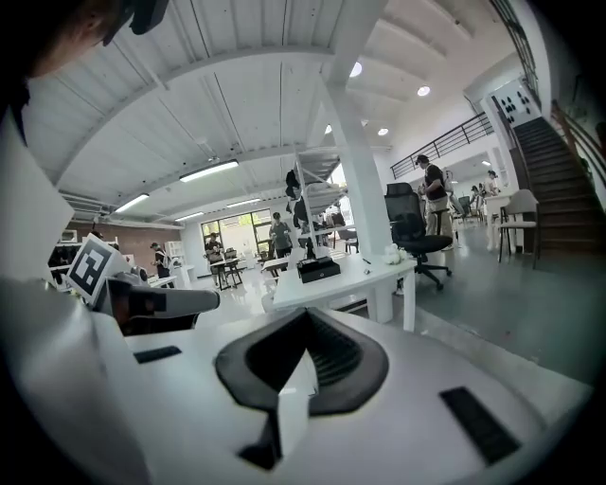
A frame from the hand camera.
Query: What is the distance between the camera and the black office chair seen at (417,227)? [centimetres] A rough figure will do.
Result: I'd estimate 143 centimetres.
Query: What is the distance between the camera and the point at (247,288)? [centimetres] A rough figure will do.
Result: I'd estimate 314 centimetres.
Query: What is the distance between the camera and the white pillar seen at (365,190)? [centimetres] A rough figure will do.
Result: I'd estimate 115 centimetres.
